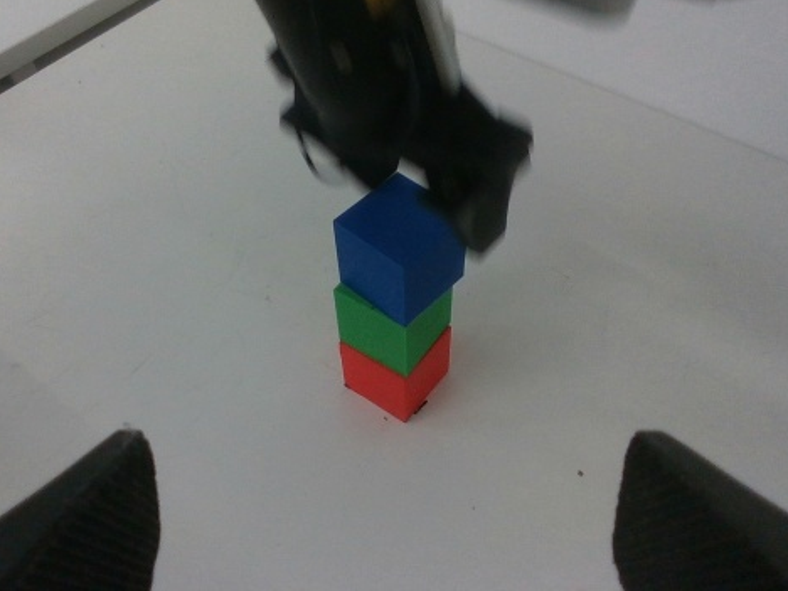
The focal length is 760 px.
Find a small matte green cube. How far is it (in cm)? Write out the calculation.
Location: (396, 344)
Edges: (339, 328), (441, 333)
Size in pixels = √((441 − 339)² + (333 − 328)²) = 102 px
Actual size ≈ 6.1 cm
Distance = focal length × actual size ÷ size in pixels = 760 × 6.1 ÷ 102 = 45.5 cm
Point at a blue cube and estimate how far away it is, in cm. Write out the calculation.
Location: (399, 244)
Edges: (357, 202), (434, 302)
Size in pixels = √((434 − 357)² + (302 − 202)²) = 126 px
Actual size ≈ 6.8 cm
Distance = focal length × actual size ÷ size in pixels = 760 × 6.8 ÷ 126 = 41.0 cm
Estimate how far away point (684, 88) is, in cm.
62.5
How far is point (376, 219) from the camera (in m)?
0.388
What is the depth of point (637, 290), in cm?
54.1
